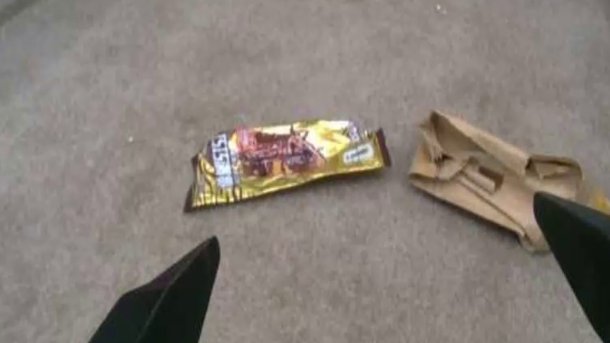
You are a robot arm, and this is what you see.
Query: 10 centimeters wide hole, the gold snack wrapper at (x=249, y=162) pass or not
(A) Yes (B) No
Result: A
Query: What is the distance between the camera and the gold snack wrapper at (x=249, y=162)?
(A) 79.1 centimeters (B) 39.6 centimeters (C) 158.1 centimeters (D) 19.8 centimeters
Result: B
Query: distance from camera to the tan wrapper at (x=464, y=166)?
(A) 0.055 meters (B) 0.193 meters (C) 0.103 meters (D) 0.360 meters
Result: D
